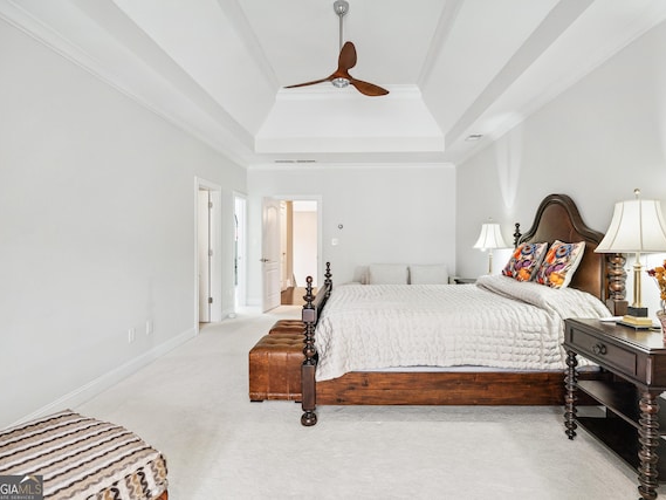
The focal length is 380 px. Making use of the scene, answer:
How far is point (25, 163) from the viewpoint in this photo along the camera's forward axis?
243cm

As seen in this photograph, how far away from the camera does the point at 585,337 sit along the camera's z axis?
6.85 ft

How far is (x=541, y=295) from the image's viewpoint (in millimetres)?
2604

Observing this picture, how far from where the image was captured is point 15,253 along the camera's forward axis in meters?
2.37

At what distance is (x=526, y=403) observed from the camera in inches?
99.5

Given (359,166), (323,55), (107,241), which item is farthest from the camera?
(359,166)

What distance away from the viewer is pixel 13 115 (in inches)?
92.9

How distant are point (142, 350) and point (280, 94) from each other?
3.62m

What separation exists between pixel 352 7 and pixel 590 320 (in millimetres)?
3102

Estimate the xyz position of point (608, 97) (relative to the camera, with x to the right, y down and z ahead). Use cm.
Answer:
(201, -111, 271)

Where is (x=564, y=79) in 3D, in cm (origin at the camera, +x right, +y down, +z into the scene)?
(193, -142, 309)

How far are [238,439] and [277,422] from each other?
31 centimetres

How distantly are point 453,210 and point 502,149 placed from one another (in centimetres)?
201

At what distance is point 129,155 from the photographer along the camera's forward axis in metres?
3.48

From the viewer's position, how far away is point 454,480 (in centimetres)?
193

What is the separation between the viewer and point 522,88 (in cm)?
325

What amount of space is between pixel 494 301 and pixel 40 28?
3628mm

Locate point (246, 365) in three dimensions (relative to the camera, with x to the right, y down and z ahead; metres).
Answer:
(-0.85, 1.14, 3.76)

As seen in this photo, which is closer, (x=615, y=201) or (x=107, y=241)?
(x=615, y=201)

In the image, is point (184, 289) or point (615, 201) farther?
point (184, 289)

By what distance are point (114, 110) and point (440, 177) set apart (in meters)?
4.89

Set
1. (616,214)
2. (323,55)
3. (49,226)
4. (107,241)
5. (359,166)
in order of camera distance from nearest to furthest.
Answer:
(616,214), (49,226), (107,241), (323,55), (359,166)

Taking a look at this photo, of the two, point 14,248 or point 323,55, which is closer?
point 14,248
